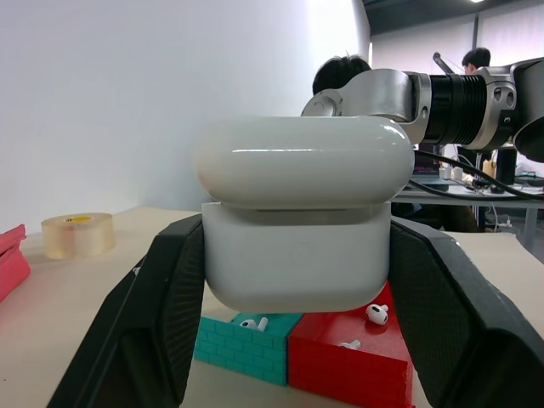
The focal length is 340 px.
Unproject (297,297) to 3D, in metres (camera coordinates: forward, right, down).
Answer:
(0.086, 0.008, 0.024)

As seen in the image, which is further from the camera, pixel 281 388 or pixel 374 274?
pixel 281 388

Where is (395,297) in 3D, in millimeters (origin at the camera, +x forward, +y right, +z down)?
(88, 34, 25)

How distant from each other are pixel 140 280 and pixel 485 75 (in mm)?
312

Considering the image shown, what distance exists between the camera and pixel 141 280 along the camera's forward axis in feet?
0.217

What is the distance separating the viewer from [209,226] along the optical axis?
8.9 centimetres

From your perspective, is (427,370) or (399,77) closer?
(427,370)

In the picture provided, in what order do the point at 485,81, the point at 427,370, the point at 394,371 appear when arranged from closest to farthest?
the point at 427,370 < the point at 394,371 < the point at 485,81

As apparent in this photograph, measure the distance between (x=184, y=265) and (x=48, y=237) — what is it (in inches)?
22.43

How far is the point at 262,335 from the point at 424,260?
0.177 m

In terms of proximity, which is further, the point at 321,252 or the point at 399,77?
the point at 399,77

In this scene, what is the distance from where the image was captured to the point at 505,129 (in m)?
0.268

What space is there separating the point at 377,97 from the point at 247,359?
0.744 feet

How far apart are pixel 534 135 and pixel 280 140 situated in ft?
0.923

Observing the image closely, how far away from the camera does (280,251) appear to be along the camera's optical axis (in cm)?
8.5

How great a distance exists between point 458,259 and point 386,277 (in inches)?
0.96

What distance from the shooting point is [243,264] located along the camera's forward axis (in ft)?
0.282

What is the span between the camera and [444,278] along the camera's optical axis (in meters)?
0.065

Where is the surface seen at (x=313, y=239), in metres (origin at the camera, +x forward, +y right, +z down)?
(0.084, 0.011, 0.009)

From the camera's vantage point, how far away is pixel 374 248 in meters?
0.086

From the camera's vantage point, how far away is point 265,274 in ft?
0.281

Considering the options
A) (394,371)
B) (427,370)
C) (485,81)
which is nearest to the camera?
(427,370)

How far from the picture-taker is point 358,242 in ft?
0.277
